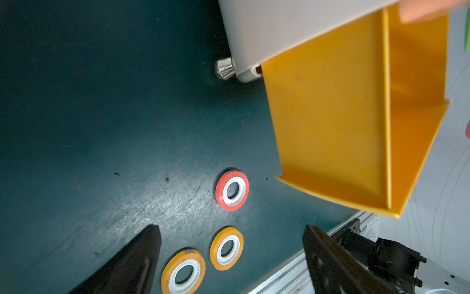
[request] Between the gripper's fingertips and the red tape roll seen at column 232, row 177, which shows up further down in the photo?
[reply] The gripper's fingertips are further down in the photo.
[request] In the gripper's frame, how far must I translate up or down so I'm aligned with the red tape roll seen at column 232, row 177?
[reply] Move the gripper 55 mm down.
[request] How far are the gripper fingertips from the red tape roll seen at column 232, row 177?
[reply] 134 mm from the fingertips.
